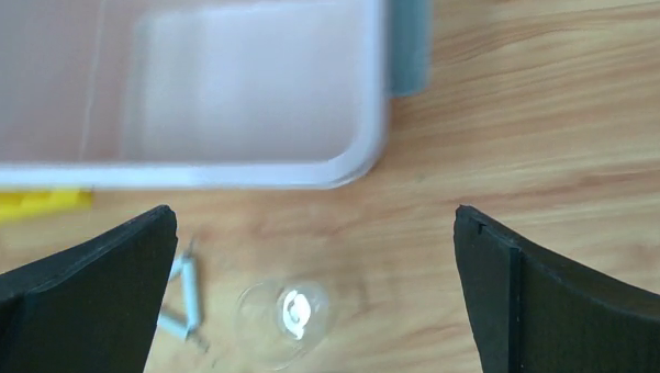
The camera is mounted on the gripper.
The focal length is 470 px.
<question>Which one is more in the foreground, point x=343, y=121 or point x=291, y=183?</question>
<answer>Point x=291, y=183, by the look of it.</answer>
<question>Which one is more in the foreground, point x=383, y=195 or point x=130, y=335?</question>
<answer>Point x=130, y=335, by the look of it.</answer>
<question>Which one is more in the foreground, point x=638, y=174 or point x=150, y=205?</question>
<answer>Point x=638, y=174, by the look of it.</answer>
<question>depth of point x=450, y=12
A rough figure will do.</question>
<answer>Approximately 39 centimeters.</answer>
